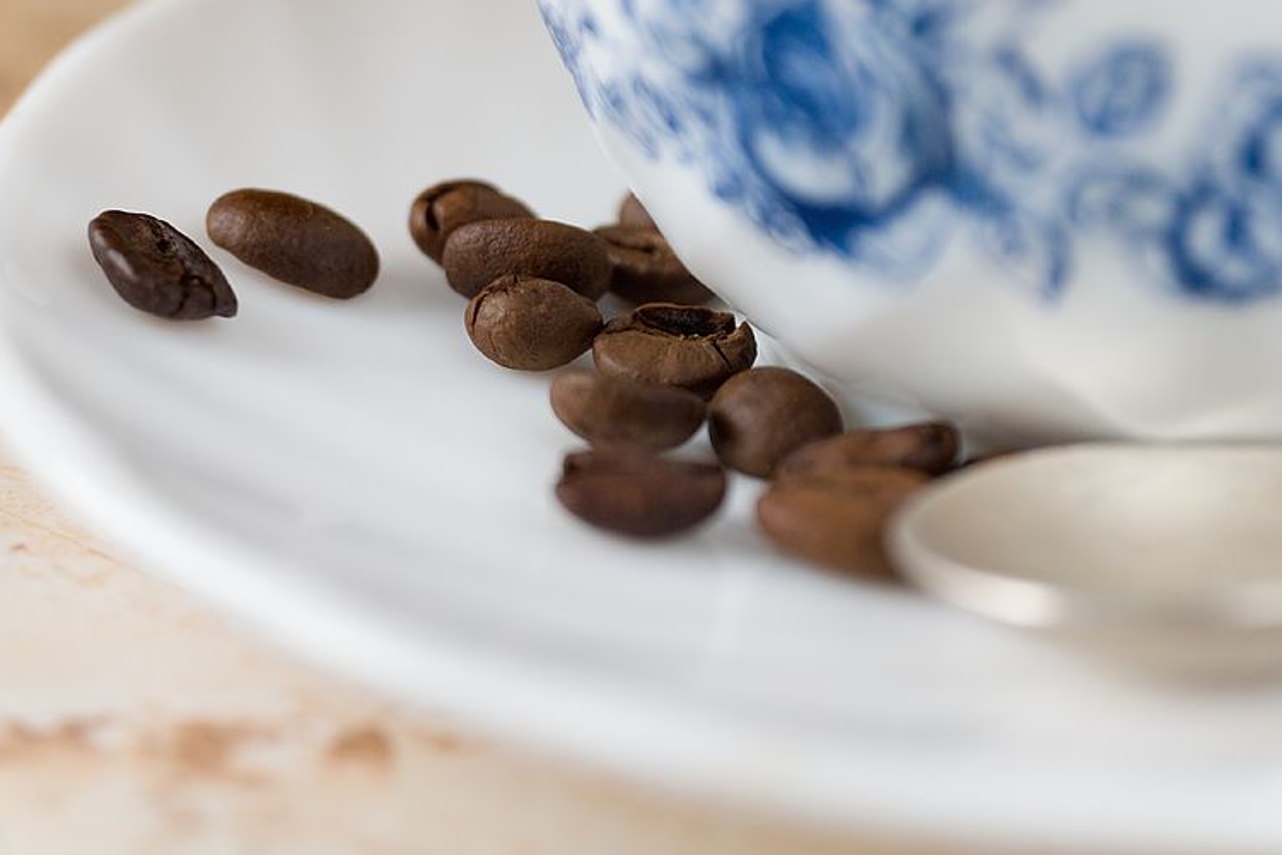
Operator: Tell me the distance between point column 927, row 234 and the metal spoon located at column 1166, row 553. (Unit: centimetres) Just the number.
Robot: 2.4
Operator: What is the depth value of the roasted coffee bean located at column 879, row 449? (Unit: centimetres) Just the number.
Robot: 21.1
Operator: Is point column 1076, row 512 in excess of 9.2 cm from the lens?
Robot: yes
